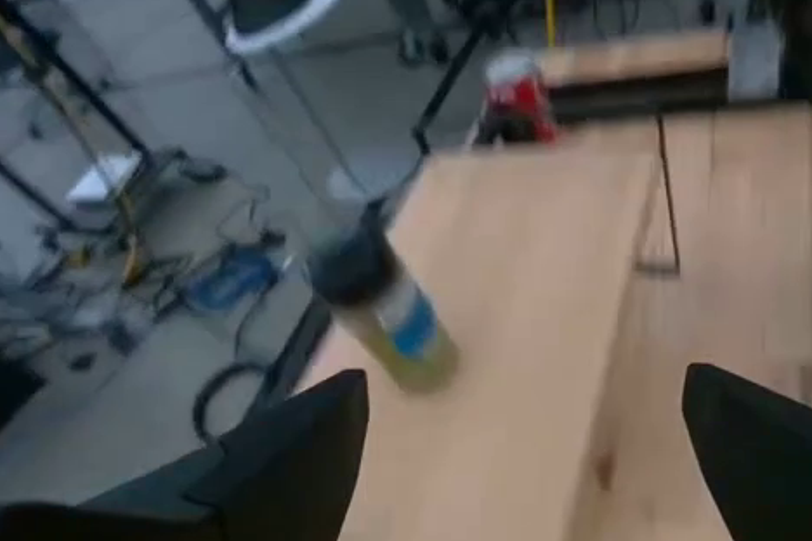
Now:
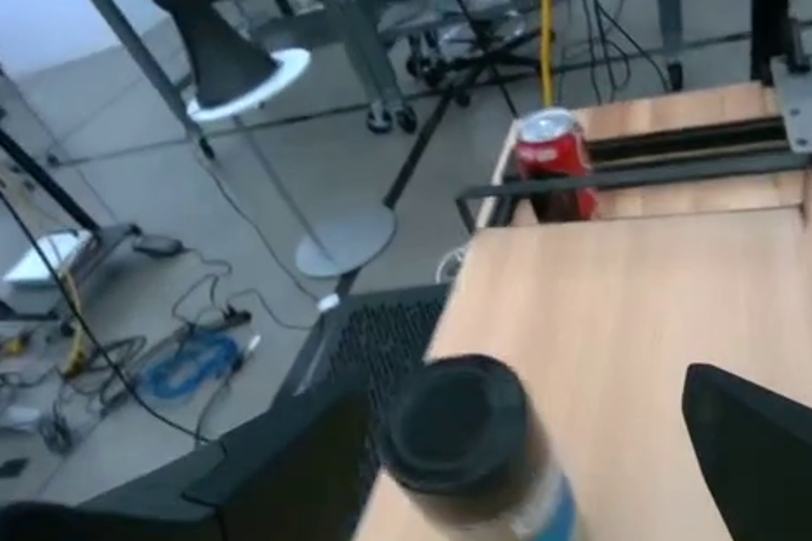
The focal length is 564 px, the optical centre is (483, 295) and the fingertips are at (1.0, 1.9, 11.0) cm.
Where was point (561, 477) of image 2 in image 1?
[417, 294]
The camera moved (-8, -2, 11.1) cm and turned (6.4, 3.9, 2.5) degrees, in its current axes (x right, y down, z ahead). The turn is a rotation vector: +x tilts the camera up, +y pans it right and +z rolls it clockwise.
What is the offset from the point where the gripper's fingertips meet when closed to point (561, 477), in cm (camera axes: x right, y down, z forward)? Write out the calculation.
Match in image 1: (417, 294)
Lens distortion: small
With the camera's turn undone = (417, 294) rotated by (-6.4, -3.9, -2.5) degrees = (379, 361)
Shift in x = 379 - 561 = -182 px
Pixels from centre = 379 - 483 = -104 px
Depth = (focal length * move right - pixels from centre * move ahead) / shift = (564 * (-8) - (-104) * 11.1) / (-182) = (-4512 - (-1154.4)) / (-182) = -3357.6 / (-182) = 18.4 cm
Right of the camera = (x - centre x) * depth / focal length = (561 - 483) * 18.4 / 564 = 2.5 cm
Down from the camera = (y - centre y) * depth / focal length = (477 - 295) * 18.4 / 564 = 5.9 cm
Offset = (right, down, depth) - fingertips = (2.5, 5.9, 18.4) - (1.0, 1.9, 11.0) = (1.5, 4.0, 7.4) cm
Between the fingers? no
